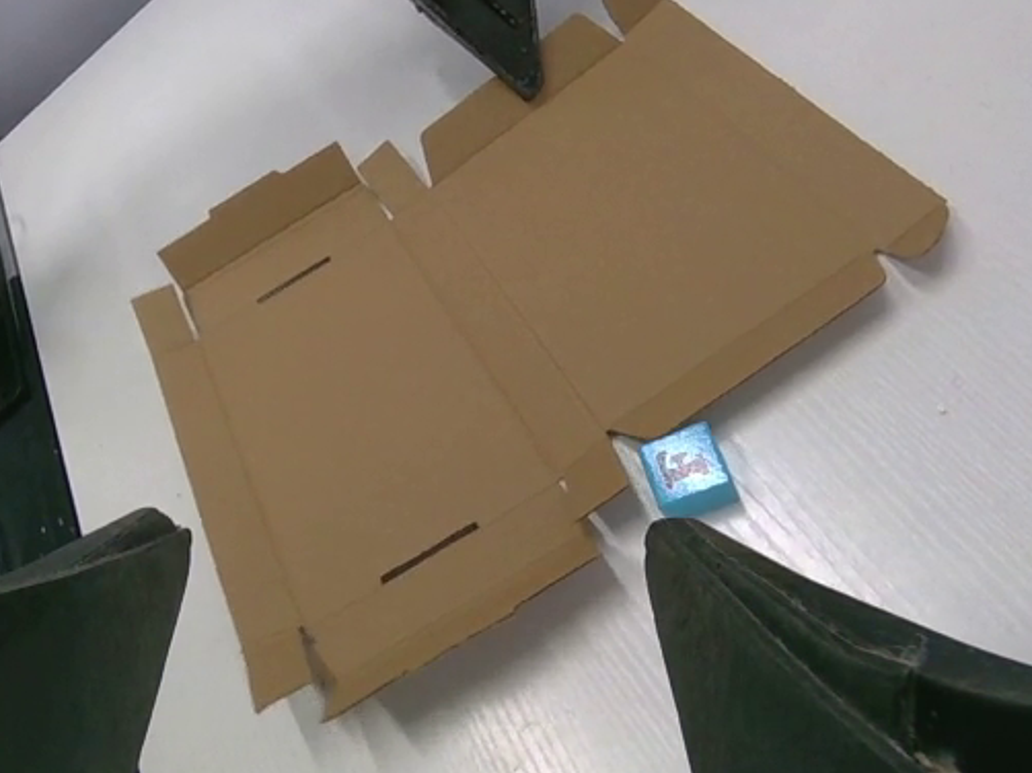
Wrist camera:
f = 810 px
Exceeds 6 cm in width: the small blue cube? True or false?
false
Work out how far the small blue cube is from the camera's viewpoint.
Maybe 30.9 cm.
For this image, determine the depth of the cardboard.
40.8 cm or so.
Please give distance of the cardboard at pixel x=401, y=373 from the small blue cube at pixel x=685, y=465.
It comes to 15.5 cm.
